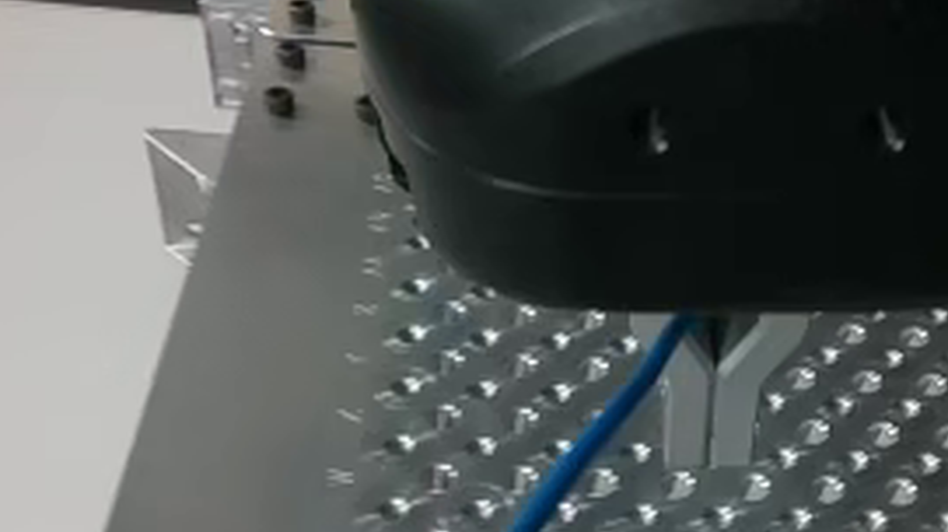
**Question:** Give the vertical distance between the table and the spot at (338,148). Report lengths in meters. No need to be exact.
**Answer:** 0.00 m

